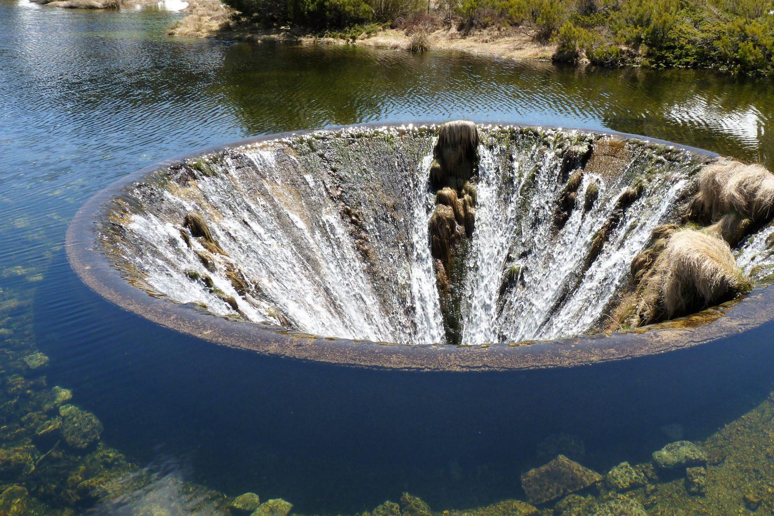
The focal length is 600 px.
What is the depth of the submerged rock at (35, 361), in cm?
515.2
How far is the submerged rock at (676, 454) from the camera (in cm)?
405.5
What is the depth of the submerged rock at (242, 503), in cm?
377.0
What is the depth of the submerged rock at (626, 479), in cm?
391.9
